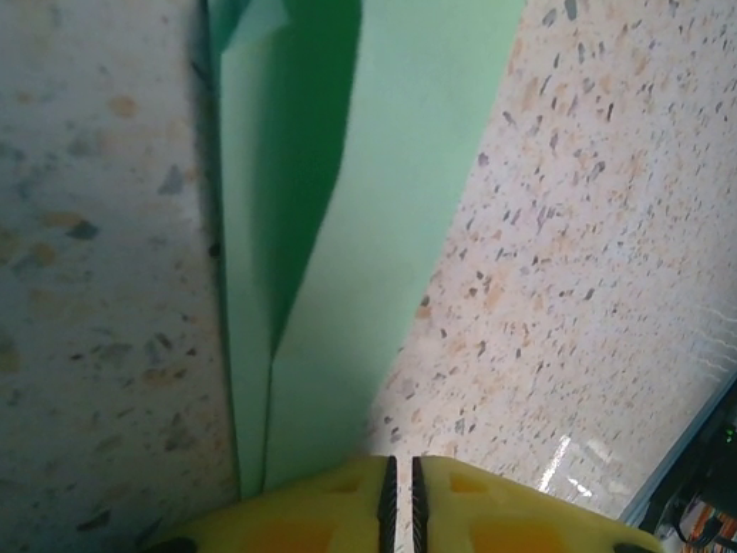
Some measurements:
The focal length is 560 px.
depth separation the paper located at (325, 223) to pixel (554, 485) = 12 centimetres
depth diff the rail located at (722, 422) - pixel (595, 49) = 33 centimetres
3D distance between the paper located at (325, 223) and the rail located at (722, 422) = 48 centimetres
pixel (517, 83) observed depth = 8 centimetres
